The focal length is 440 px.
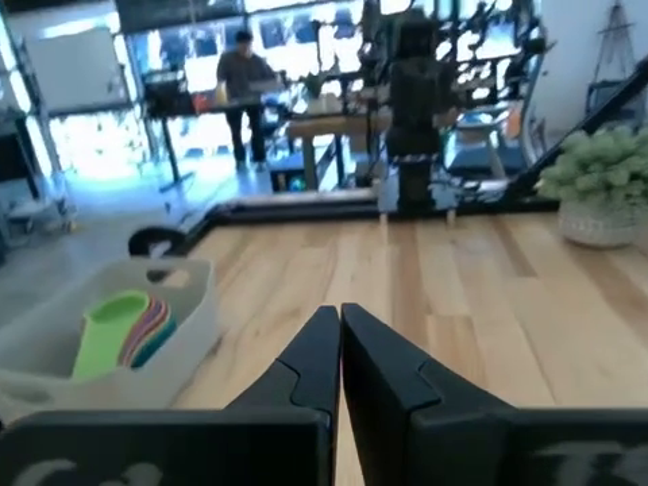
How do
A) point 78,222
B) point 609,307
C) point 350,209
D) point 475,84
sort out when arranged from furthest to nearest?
point 78,222, point 350,209, point 475,84, point 609,307

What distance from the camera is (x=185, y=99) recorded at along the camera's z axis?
154.45 inches

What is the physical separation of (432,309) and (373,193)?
420 millimetres

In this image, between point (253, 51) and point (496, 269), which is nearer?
point (496, 269)

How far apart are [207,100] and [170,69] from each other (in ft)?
1.36

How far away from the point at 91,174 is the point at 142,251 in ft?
13.58

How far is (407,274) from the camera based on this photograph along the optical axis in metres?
0.56

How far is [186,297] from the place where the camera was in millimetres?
473

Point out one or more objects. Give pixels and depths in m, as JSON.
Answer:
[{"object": "basket", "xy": [147, 389], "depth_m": 0.335}]

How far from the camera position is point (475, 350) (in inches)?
15.97

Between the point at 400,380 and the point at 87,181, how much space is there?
15.977 feet

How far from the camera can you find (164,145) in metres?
4.14

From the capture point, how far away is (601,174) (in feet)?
1.74

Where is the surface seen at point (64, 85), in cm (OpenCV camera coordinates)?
(-241.4, -146.0, 389.5)

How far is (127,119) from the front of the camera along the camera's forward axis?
4.02 m

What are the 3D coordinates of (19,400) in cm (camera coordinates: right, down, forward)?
(-23.8, 12.3, 32.3)

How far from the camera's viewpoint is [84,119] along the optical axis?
4.07 meters

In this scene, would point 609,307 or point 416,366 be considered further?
point 609,307
